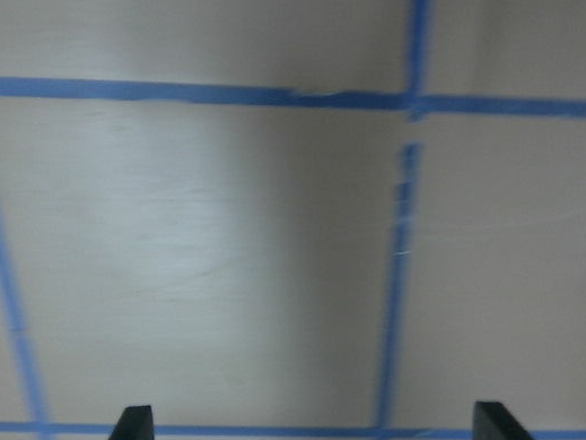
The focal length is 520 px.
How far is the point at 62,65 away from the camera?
0.863 ft

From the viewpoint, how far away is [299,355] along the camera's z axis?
34.8 centimetres

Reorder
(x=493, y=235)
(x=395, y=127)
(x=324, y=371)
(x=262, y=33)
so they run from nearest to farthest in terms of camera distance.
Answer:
(x=262, y=33) < (x=395, y=127) < (x=493, y=235) < (x=324, y=371)

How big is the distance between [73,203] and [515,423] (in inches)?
9.85

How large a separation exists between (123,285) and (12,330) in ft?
0.27

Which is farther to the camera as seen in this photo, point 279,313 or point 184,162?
point 279,313

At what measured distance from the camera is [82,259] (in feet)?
1.01

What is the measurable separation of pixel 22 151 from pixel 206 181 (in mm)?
101

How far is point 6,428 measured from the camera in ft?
1.18

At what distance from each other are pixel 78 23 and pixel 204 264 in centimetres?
14.8

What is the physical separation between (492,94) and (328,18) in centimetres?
9.7

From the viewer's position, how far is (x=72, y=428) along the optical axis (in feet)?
1.19

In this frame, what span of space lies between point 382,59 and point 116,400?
0.915 ft

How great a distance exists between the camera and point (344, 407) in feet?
1.21

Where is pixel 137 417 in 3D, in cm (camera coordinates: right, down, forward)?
(-4.1, 5.2, 13.4)

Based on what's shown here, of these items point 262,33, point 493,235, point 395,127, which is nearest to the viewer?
point 262,33

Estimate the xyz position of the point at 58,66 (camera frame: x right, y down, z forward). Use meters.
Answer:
(-0.120, -0.078, 0.263)

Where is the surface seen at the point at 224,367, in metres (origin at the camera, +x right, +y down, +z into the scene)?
(-0.046, 0.098, 0.348)

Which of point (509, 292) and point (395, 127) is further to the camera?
point (509, 292)

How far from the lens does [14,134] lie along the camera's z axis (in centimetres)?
27.6

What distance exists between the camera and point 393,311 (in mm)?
338

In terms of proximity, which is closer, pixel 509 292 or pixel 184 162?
pixel 184 162

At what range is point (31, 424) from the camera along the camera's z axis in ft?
1.18
